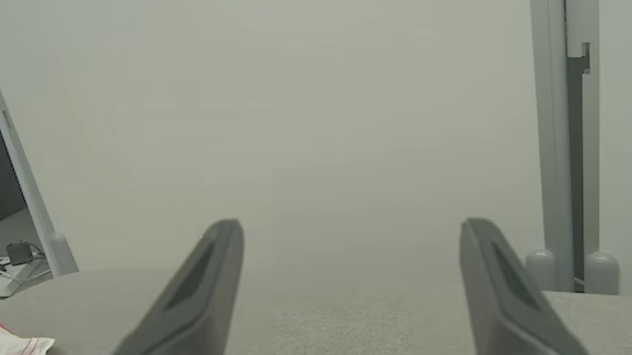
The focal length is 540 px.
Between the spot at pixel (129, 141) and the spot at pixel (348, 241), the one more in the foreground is the spot at pixel (348, 241).
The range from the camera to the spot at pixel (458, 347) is 34.2 cm.
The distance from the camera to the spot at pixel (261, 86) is 78.5 cm.
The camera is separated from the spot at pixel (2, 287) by 152.5 cm.
